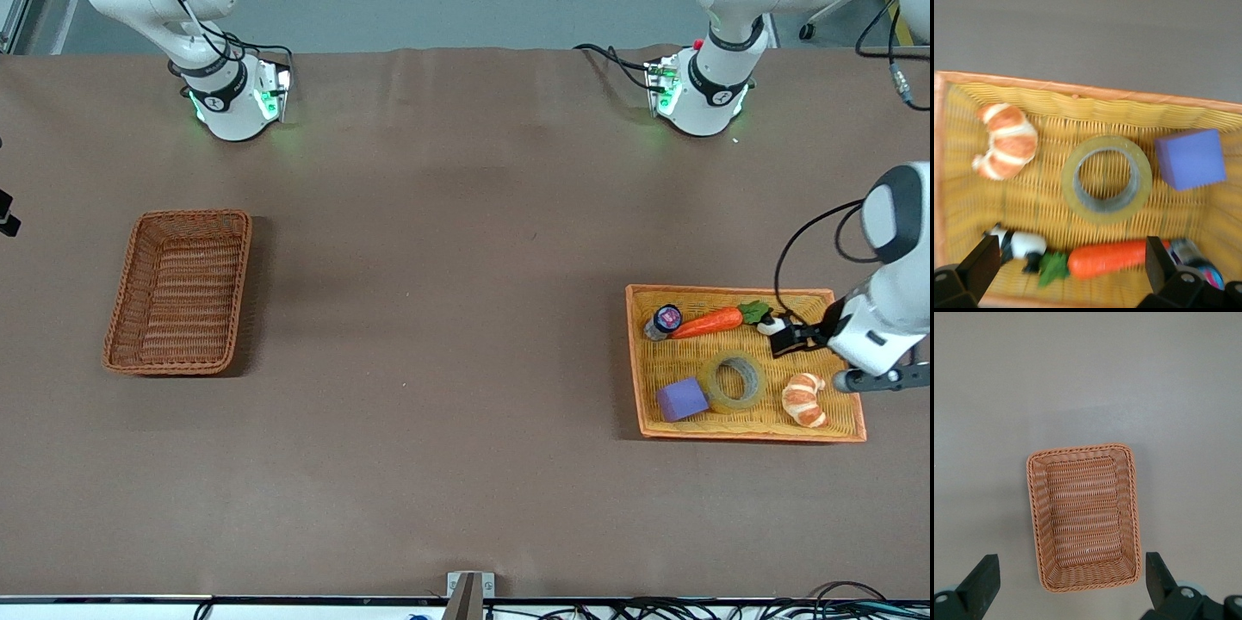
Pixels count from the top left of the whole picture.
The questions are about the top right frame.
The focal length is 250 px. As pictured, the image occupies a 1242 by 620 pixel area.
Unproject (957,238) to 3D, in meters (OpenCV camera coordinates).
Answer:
(-0.174, 0.114, 0.330)

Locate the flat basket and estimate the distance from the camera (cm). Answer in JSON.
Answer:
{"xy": [1105, 93], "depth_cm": 28.2}

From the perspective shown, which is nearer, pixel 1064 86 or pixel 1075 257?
pixel 1064 86

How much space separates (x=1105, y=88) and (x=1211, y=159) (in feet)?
0.479

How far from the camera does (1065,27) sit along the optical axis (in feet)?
1.092

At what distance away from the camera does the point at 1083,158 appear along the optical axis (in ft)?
1.012

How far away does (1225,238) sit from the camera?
1.085 ft

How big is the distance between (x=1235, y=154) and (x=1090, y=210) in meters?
0.200

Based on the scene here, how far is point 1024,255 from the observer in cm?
33.6

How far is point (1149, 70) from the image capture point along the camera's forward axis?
339 mm

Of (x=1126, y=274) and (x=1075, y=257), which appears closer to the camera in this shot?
(x=1075, y=257)

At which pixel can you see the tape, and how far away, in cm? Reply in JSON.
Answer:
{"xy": [1071, 186], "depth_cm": 31.2}

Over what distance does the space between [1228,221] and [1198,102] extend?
16.7cm

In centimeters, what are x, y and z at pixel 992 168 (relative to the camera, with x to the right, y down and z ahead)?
(-12.0, 1.8, 31.2)

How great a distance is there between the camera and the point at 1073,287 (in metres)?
0.338

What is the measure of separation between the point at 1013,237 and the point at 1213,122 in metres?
0.303

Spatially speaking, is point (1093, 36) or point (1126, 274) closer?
point (1093, 36)

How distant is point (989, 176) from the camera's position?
31.7 cm

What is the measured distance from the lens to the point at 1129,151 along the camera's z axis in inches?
11.79
